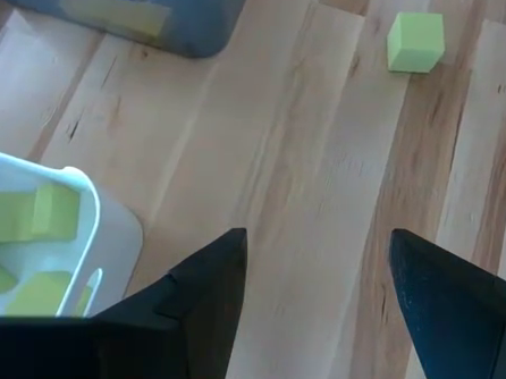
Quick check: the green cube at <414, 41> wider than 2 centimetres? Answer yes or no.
Yes

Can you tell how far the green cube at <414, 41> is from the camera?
Roughly 24 centimetres

